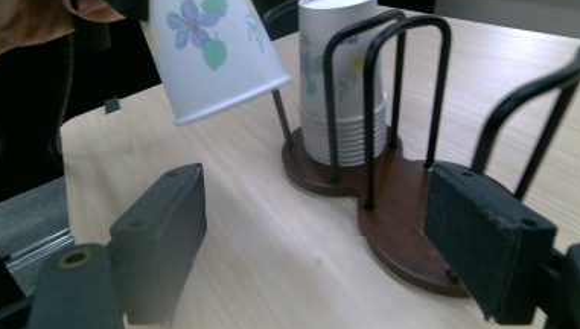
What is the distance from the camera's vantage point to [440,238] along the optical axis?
9.5 centimetres

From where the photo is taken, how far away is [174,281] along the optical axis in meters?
0.076

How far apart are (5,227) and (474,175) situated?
1.621 m

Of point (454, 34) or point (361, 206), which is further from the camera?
point (454, 34)

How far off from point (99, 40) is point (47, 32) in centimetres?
4.0

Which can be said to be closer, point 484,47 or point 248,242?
point 248,242

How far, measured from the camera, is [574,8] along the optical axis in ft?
3.826

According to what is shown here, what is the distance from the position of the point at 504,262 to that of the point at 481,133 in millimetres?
74

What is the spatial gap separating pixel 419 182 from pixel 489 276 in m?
0.184

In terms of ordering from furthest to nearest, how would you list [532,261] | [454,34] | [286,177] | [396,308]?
1. [454,34]
2. [286,177]
3. [396,308]
4. [532,261]

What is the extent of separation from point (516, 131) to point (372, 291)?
0.678 feet

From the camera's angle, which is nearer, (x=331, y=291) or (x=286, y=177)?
(x=331, y=291)

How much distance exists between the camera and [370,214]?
233 millimetres

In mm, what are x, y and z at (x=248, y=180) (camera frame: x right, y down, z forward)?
(-37, 14, 299)

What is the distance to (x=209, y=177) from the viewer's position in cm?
31.2

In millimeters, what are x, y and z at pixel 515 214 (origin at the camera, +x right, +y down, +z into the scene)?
(48, 11, 71)

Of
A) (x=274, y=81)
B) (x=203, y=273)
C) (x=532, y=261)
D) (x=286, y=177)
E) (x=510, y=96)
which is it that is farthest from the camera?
(x=286, y=177)

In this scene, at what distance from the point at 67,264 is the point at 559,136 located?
35.0 cm

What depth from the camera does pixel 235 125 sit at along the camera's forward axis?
37.6 centimetres

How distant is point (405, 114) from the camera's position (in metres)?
0.341

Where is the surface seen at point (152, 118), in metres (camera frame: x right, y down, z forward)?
(-0.177, -0.060, 0.425)

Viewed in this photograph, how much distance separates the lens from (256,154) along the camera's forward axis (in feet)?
1.074

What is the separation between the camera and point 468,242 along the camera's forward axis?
8.2 cm
